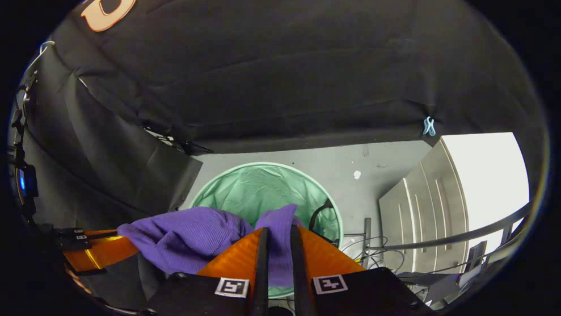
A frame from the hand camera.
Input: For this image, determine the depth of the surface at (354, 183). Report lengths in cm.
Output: 91.4 cm
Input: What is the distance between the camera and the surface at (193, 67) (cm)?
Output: 52.7 cm
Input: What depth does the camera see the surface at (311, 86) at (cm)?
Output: 65.9 cm
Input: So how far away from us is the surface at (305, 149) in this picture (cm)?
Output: 106.1 cm
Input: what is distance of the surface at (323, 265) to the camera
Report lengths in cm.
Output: 8.6 cm
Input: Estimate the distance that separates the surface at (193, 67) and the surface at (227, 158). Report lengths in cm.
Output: 67.1 cm
